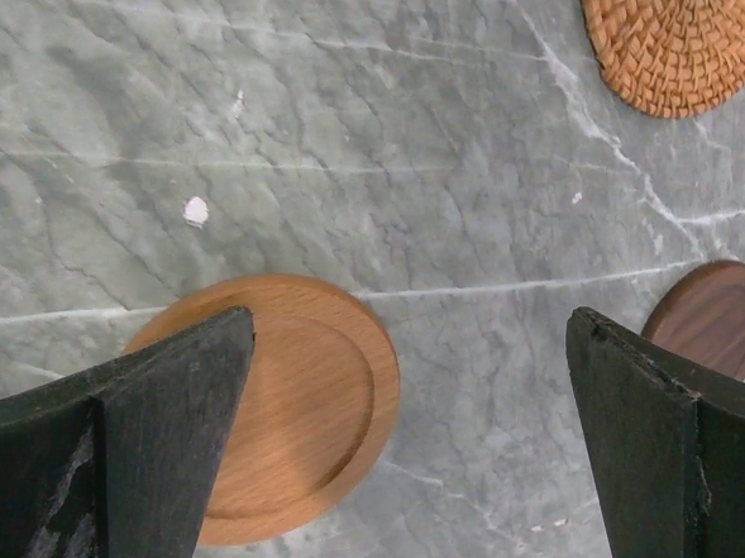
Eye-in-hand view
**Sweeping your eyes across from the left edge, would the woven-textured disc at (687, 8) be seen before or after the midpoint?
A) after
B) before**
A

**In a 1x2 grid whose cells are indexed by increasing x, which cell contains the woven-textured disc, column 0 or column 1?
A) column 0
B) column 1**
B

